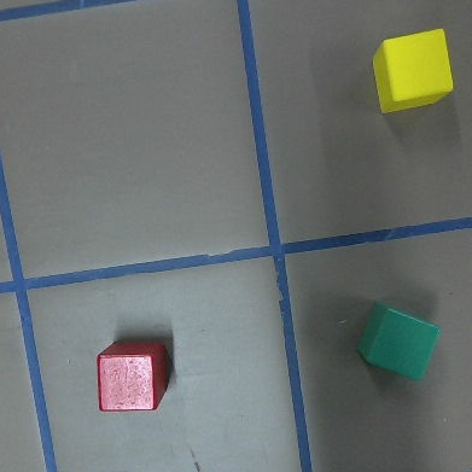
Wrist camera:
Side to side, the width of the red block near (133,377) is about 6.1 cm.
